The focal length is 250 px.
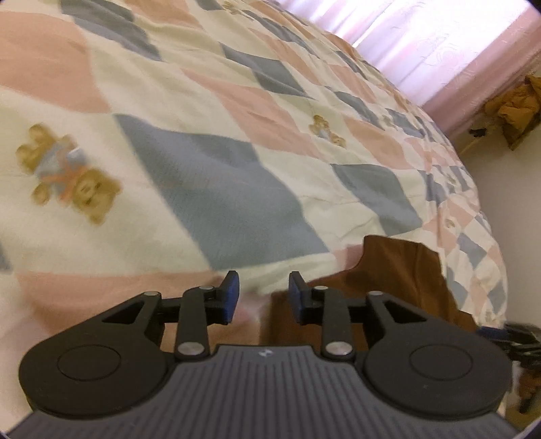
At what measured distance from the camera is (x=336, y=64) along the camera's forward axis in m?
0.569

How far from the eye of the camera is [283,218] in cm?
22.6

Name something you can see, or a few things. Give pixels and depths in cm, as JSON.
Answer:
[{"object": "printed bear", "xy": [69, 179], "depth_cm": 11.7}, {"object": "brown garment", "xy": [399, 280], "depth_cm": 25.4}, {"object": "quilt", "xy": [216, 189], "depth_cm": 19.0}]

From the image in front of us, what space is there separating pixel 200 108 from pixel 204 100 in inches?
0.65

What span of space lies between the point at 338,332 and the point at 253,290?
118 millimetres

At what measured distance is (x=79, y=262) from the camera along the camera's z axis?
0.366 feet

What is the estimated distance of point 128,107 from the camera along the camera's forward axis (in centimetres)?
16.3

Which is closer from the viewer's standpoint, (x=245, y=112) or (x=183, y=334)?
(x=183, y=334)

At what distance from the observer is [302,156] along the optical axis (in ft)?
0.957

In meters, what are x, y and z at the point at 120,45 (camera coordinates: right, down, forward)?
(-0.152, -0.177, 0.183)

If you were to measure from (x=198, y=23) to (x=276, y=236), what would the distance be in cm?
34.9

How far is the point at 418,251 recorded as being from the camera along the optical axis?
28.7 centimetres

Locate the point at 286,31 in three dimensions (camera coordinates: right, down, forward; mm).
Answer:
(47, -441, 482)

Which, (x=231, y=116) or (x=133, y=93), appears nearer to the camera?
(x=133, y=93)

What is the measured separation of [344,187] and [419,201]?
219mm

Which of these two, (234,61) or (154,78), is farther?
(234,61)

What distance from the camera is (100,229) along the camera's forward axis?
0.411ft

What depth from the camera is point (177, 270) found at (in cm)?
15.0
